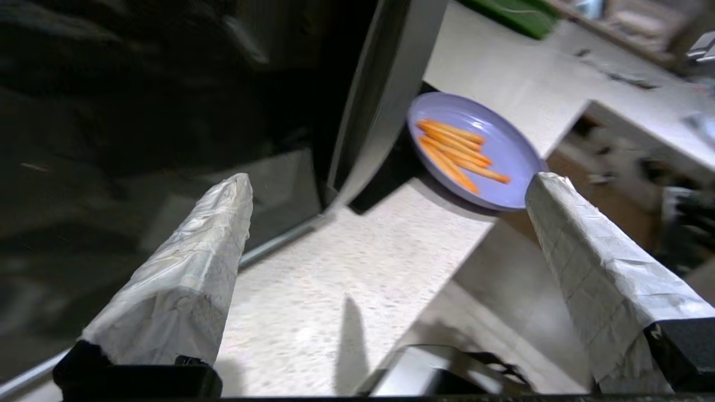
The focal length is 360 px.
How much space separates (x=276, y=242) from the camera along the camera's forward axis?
0.940 ft

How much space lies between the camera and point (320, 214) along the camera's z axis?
0.316 m

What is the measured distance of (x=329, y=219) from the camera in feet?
1.056

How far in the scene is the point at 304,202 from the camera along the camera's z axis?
29.4 cm

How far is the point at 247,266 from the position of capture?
0.876ft
